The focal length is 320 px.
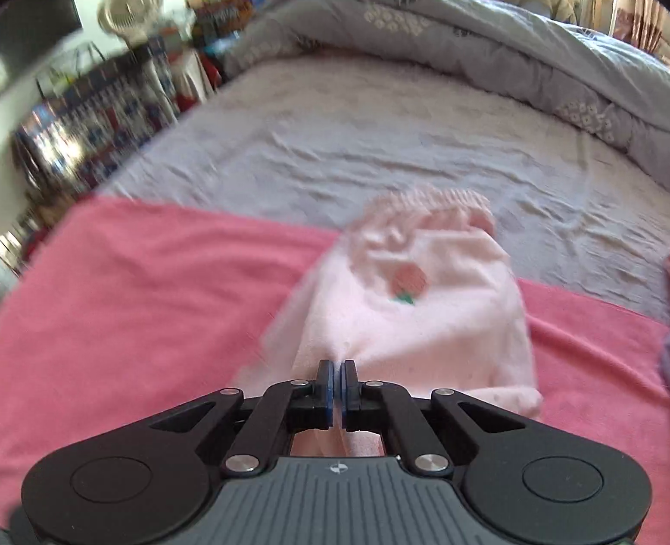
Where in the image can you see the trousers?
(418, 314)

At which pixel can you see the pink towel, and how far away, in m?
(138, 288), 0.271 m

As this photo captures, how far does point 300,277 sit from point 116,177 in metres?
0.40

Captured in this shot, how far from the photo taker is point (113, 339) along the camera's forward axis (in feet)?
0.78

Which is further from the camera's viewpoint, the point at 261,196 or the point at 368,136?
the point at 368,136

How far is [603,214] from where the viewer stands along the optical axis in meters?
0.30

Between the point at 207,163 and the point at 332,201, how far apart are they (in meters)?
0.20

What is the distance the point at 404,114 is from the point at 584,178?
288 millimetres

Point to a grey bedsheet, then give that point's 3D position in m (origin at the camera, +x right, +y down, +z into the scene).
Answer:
[375, 137], at (0.054, -0.182, 0.404)

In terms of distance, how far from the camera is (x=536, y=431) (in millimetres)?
56

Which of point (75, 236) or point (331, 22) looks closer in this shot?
point (75, 236)

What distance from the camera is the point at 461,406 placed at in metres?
0.08

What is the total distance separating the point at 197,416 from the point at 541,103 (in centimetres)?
71.3

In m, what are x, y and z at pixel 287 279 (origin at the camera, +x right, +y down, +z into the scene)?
(-0.040, 0.005, 0.265)

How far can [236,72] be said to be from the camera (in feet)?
2.25

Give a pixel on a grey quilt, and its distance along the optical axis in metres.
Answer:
[526, 60], 0.440 metres

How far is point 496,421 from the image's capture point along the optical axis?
2.68 inches

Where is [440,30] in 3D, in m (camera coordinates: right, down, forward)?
(0.210, -0.497, 0.490)

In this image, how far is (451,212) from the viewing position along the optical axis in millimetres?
216

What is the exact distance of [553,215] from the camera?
0.991 feet

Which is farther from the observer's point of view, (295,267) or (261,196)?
(261,196)
